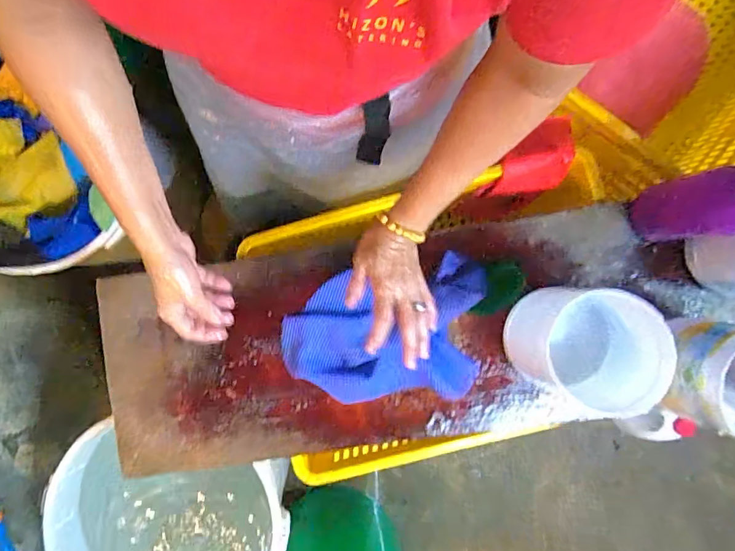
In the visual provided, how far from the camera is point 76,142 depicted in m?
0.402

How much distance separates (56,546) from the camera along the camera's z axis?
818 mm

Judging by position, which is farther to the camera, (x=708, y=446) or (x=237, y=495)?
(x=708, y=446)

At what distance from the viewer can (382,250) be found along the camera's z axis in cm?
55.1

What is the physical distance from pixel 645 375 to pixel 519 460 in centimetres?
84.9

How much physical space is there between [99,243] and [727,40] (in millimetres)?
1375

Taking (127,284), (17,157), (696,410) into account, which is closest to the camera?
(696,410)

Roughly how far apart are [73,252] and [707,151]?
1.272 metres

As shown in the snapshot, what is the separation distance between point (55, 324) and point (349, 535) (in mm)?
994

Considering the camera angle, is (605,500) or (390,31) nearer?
(390,31)

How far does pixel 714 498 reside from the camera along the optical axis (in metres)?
1.363

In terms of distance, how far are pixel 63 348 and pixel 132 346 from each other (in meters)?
0.583

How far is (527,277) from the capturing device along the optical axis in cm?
77.4

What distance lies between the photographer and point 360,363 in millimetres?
705

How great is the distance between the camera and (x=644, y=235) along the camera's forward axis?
72.4cm

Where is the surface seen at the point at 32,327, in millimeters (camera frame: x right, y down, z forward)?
(-795, 123, 1044)

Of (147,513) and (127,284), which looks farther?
(147,513)

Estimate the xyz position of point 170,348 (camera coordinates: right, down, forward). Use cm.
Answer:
(-31.8, 11.8, 72.9)

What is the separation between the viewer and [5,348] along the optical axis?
3.126 ft

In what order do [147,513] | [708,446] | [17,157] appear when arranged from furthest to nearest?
[708,446] → [147,513] → [17,157]

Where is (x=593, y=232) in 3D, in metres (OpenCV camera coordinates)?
(0.346, -0.067, 0.765)

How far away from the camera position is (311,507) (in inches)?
54.15

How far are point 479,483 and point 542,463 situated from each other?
18.4 cm
